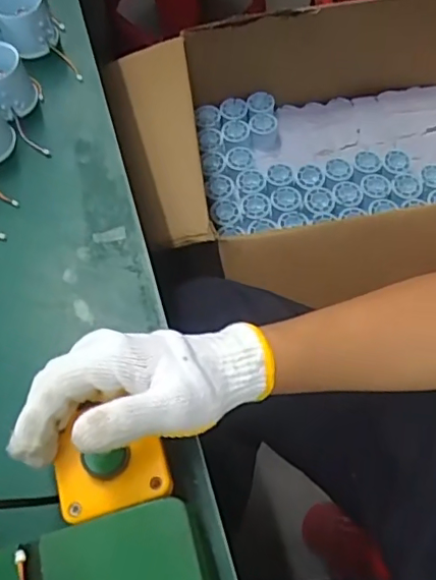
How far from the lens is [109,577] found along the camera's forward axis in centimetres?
33.7

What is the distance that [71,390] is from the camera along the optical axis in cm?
34.8

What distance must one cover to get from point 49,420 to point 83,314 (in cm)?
13.7

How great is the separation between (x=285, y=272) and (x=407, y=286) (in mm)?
399

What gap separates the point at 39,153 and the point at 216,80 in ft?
2.40

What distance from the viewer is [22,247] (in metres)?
0.50

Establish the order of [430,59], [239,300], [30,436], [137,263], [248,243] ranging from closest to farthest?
[30,436] < [137,263] < [239,300] < [248,243] < [430,59]

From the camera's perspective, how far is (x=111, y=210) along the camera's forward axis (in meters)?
0.51

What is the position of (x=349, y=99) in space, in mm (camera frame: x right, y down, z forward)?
(289, -419, 1236)

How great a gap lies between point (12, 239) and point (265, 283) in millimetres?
445

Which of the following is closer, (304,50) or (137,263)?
(137,263)

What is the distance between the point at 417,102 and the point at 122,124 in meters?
0.64

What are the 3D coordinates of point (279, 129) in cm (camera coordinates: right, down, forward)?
(12.9, -33.7, 118.8)

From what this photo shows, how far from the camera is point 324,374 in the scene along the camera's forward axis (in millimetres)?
438

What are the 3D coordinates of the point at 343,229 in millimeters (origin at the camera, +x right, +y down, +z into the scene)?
(179, -88, 814)

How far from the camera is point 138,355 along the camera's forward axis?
0.36 m

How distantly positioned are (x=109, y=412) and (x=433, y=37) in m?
1.10

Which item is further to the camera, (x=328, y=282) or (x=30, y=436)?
(x=328, y=282)

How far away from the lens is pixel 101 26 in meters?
1.50

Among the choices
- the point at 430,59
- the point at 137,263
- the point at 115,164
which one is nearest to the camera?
the point at 137,263

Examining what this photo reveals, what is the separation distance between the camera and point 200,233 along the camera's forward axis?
84.2 cm

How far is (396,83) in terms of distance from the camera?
4.220ft

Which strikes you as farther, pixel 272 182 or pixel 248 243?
pixel 272 182
